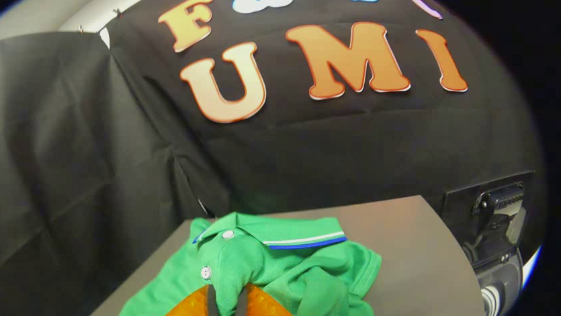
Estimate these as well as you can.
<question>Need depth of the spot at (x=51, y=274) from the camera. Use centimeters. Roughly is fine. Answer in JSON.</question>
<answer>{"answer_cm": 32}</answer>
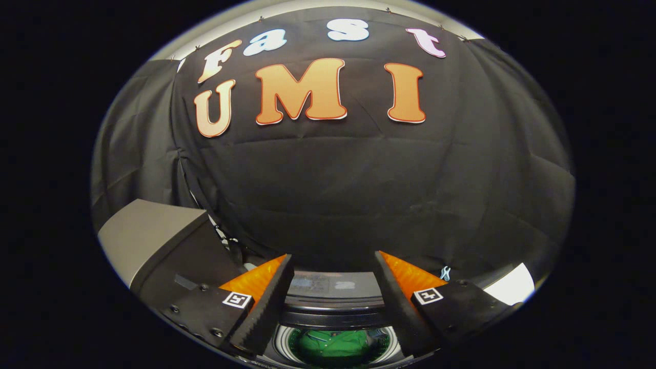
<question>Need depth of the spot at (x=336, y=262) from the camera. Use centimeters. Roughly is fine. Answer in JSON.</question>
<answer>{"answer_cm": 85}</answer>
